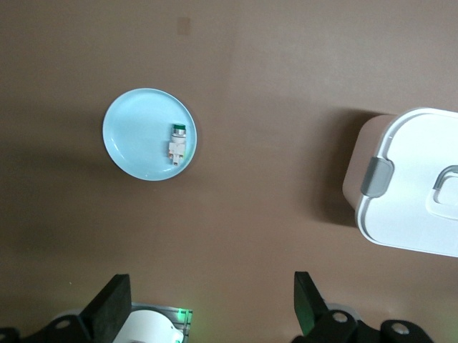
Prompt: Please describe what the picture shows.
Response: The picture shows a brown surface with a small white-and-green component resting on a light blue plate, a white lidded container at the right, and black gripper parts along the bottom edge.

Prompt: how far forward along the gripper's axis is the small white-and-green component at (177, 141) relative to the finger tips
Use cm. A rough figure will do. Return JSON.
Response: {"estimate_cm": 38}

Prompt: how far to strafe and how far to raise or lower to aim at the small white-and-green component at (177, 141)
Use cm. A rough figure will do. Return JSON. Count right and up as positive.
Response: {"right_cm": -9, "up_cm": 9}

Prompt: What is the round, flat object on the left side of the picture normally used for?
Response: It is a plate, which is normally used for holding or serving food.

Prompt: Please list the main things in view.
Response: Light blue plate, small white-and-green component, white lidded container, black gripper parts, brown surface

